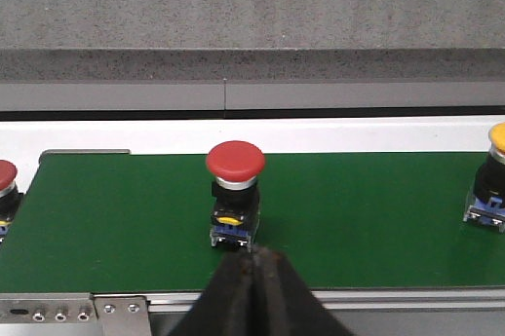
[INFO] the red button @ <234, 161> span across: 0.039 m
